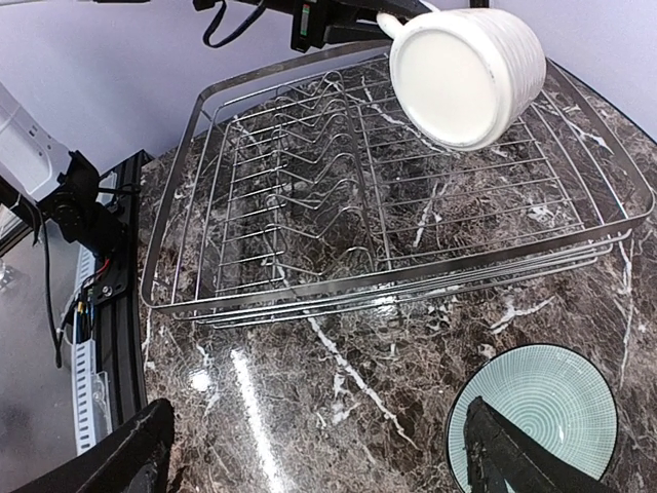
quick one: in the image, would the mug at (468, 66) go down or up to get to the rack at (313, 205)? Down.
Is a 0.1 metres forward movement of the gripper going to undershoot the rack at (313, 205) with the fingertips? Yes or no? Yes.
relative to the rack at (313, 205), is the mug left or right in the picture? Right.
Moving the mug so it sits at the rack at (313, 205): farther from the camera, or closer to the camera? Farther.
